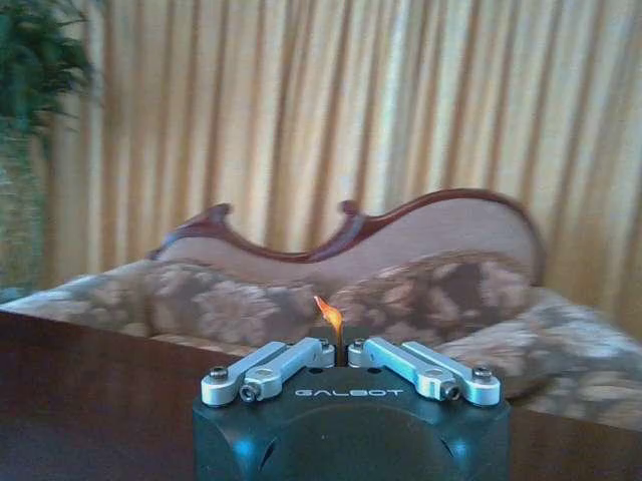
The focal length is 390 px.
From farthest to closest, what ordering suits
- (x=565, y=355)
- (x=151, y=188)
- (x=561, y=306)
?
(x=151, y=188), (x=561, y=306), (x=565, y=355)

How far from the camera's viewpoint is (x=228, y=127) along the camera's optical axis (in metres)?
2.241

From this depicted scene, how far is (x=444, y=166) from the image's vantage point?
2.085 meters

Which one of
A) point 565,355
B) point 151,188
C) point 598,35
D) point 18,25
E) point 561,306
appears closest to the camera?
point 565,355

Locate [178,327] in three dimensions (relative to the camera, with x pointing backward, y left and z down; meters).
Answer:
(-1.492, 0.529, 0.321)

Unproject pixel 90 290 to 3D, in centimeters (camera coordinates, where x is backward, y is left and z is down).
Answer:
(-136.6, 79.2, 16.5)

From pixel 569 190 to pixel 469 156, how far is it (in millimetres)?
528

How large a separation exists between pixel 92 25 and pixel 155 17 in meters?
0.390

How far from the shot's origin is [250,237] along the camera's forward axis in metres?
2.270

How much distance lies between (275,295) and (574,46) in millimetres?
1891

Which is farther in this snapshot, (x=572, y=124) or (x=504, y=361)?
(x=572, y=124)

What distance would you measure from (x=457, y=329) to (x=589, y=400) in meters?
0.494

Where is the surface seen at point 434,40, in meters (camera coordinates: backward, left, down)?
(-2.020, -0.612, -1.052)

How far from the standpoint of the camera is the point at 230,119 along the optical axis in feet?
7.322

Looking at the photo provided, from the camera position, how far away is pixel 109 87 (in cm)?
229.0

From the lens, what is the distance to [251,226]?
2.271 metres

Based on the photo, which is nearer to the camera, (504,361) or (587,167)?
(504,361)

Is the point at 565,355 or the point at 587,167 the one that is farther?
the point at 587,167

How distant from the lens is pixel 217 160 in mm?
2280

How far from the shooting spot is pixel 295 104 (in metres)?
2.182

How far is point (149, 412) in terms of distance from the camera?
40.8 cm

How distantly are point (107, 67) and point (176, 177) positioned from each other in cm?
74.9

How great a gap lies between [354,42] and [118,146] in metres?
1.497
